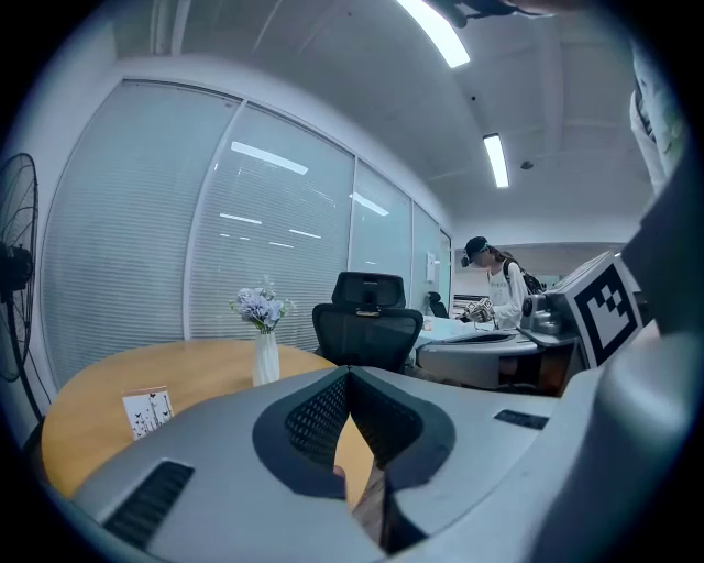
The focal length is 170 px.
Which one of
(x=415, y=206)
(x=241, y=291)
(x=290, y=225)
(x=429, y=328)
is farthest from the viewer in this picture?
(x=415, y=206)

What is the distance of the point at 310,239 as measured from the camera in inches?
45.96

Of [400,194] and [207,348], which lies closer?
[207,348]

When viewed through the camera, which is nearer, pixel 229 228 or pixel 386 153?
pixel 229 228

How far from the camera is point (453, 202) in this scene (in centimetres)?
314.6

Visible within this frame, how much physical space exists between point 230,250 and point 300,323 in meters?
0.661

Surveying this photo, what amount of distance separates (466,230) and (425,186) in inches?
61.15

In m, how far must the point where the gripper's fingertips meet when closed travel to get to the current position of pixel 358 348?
0.731

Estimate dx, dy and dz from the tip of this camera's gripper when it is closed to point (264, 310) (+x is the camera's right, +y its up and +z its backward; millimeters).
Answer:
(-206, -13, -237)

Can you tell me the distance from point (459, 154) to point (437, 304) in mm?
2392

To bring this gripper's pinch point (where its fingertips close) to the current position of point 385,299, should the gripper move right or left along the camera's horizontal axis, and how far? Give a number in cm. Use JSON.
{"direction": "right", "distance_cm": 13.9}

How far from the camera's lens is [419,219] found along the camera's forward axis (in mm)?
2349

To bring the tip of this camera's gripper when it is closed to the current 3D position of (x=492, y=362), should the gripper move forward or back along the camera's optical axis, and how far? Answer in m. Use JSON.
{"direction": "back", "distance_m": 0.023}

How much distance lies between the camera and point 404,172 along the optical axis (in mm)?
2091

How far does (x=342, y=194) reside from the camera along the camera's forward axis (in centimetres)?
134.9

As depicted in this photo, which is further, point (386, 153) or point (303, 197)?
point (386, 153)

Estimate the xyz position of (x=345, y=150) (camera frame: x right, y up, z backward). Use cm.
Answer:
(-6.1, 126.4, -134.8)

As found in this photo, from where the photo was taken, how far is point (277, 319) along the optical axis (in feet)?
1.227

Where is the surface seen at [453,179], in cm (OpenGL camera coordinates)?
(179.2, 180.3, -239.7)

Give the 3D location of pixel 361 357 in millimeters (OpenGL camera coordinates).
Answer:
(46, -392, -803)

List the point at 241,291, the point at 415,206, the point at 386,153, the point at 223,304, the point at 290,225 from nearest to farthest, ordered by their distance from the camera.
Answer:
the point at 241,291, the point at 223,304, the point at 290,225, the point at 386,153, the point at 415,206

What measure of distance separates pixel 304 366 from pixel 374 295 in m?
0.425

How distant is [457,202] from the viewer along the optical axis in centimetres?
311.7

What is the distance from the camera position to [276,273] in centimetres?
101.2

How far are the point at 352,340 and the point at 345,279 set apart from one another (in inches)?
11.69

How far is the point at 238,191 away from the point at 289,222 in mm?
386

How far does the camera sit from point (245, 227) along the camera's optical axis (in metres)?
0.871
